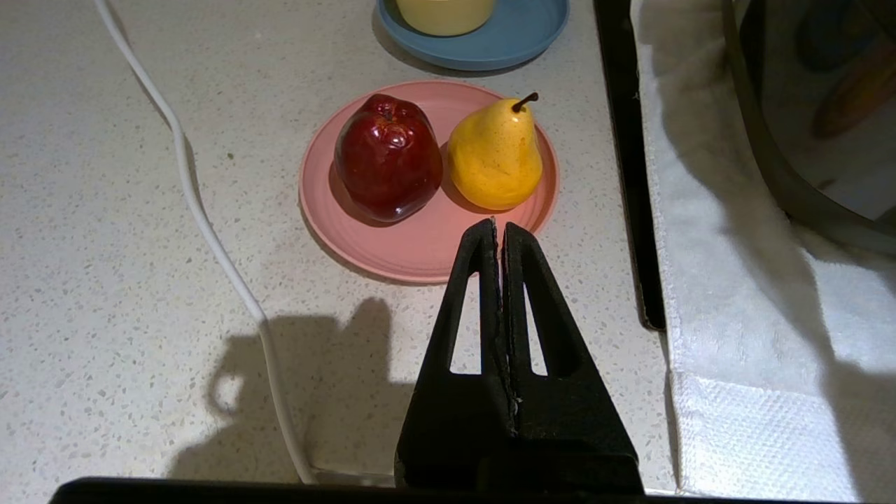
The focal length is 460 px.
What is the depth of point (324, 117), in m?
0.416
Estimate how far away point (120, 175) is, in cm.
38.0
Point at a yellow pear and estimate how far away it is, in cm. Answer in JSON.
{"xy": [493, 144], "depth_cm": 30.2}
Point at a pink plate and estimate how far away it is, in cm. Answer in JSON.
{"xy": [402, 250], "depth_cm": 34.2}
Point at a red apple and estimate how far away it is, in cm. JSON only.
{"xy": [387, 148], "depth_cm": 28.8}
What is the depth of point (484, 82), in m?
0.444
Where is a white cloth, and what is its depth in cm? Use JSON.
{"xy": [782, 298], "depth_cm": 31.8}
